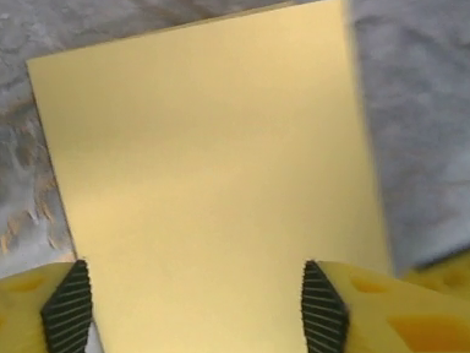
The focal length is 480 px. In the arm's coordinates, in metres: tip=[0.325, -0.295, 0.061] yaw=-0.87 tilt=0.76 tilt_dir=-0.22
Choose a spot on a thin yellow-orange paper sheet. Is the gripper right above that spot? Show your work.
Thin yellow-orange paper sheet: pixel (209, 142)
Spot straight below the gripper: (98, 237)
Offset right in the picture ≈ 0.036 m
Offset up in the picture ≈ 0.023 m
Picture right, in the arm's axes = (cos(yaw), sin(yaw)) = (cos(-0.87), sin(-0.87)) = (0.645, -0.764)
Picture up, in the arm's axes = (-sin(yaw), cos(yaw)) = (0.764, 0.645)
Move = offset right * picture right + offset up * picture up = 0.036 * (0.645, -0.764) + 0.023 * (0.764, 0.645) = (0.041, -0.013) m
Target = tip + move = (0.325, -0.295) + (0.041, -0.013) = (0.366, -0.308) m
Length of the move = sqrt(0.041^2 + (-0.013)^2) = 0.043 m
Lined up (within 0.02 m)? 0.043 >= 0.02, so no
